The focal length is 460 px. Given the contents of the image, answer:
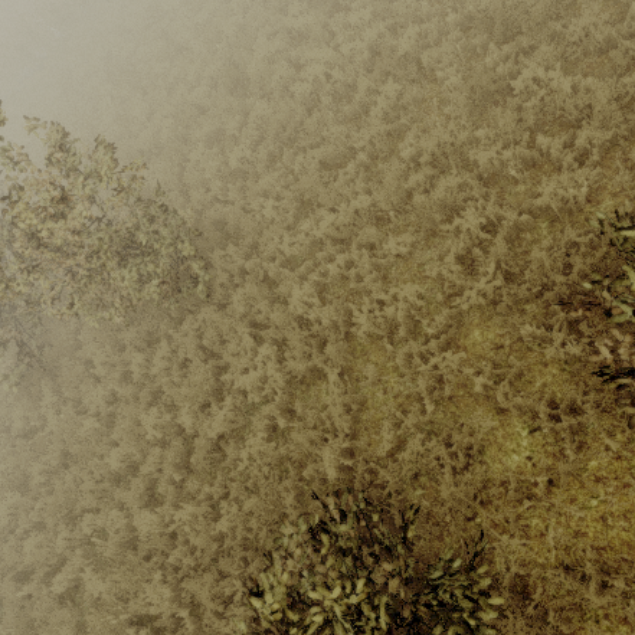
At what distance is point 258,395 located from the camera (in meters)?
7.02

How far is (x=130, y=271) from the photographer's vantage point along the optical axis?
23.4 ft

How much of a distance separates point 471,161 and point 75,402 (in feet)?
29.1

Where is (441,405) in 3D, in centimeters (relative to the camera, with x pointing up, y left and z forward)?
(-104, -145, 574)

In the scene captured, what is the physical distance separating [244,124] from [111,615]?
9.20 metres

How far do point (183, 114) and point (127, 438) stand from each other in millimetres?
7401

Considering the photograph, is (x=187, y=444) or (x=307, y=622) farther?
(x=187, y=444)

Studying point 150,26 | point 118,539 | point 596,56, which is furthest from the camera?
point 150,26

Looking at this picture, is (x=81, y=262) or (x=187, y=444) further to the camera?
(x=187, y=444)

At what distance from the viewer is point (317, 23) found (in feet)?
29.0

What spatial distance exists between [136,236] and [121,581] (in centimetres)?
542

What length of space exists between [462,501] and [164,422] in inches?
191

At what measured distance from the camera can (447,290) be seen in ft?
20.4

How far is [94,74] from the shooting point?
15191mm

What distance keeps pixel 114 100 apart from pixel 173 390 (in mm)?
10796

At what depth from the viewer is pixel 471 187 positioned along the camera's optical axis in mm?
6411

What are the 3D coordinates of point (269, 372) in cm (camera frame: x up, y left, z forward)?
(-78, 72, 666)

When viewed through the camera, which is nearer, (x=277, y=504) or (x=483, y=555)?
(x=483, y=555)

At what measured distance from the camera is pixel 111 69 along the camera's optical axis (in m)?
14.5

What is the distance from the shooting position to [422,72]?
7751 millimetres

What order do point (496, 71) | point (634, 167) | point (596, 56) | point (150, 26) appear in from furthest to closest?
1. point (150, 26)
2. point (496, 71)
3. point (596, 56)
4. point (634, 167)

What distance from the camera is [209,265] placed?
903 centimetres

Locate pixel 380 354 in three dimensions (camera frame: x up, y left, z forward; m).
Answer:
(-0.50, -0.83, 6.41)
